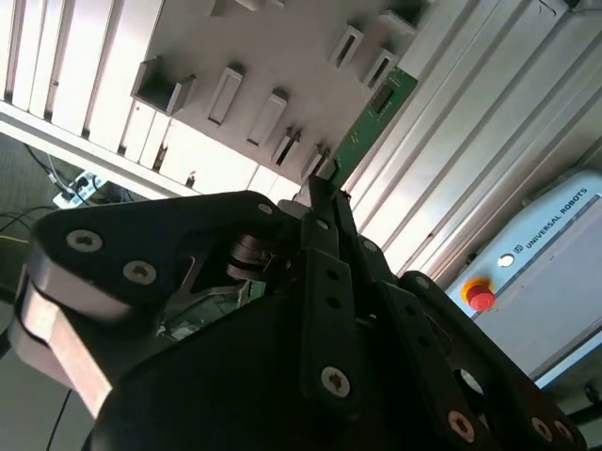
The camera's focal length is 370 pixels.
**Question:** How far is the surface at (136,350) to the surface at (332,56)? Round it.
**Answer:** 0.31m

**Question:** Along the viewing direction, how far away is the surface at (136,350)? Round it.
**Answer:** 0.07m

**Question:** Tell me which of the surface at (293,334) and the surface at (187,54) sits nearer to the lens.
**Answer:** the surface at (293,334)

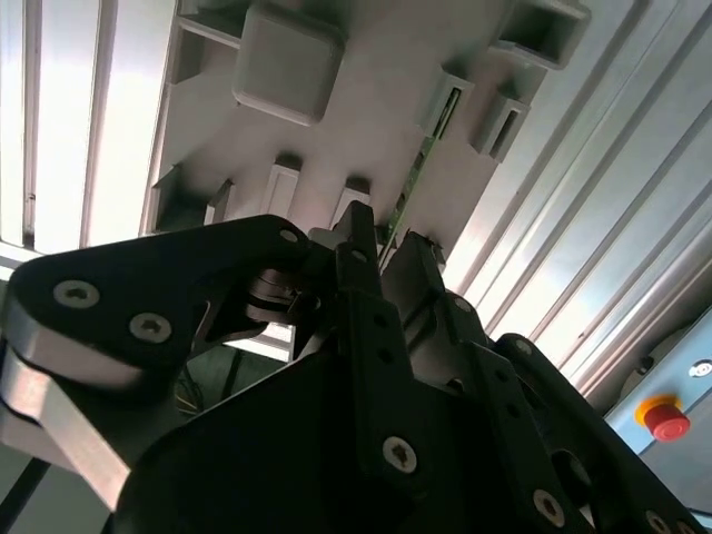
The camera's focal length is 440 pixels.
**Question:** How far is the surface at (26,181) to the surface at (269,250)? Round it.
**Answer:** 0.29m

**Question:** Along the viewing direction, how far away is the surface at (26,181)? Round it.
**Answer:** 0.30m

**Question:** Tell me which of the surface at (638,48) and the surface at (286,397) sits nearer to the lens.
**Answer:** the surface at (286,397)

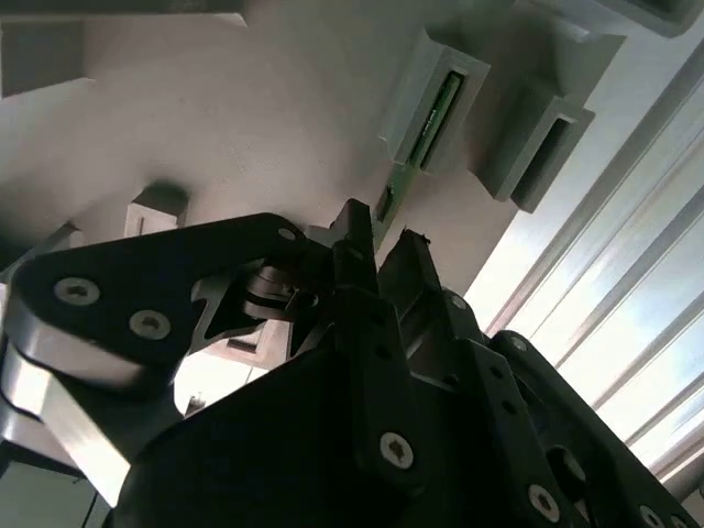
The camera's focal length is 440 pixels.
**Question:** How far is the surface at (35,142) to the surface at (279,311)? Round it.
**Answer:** 0.12m

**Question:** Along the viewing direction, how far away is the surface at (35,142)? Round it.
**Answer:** 0.15m

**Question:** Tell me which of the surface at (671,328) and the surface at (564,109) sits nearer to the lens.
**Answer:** the surface at (564,109)

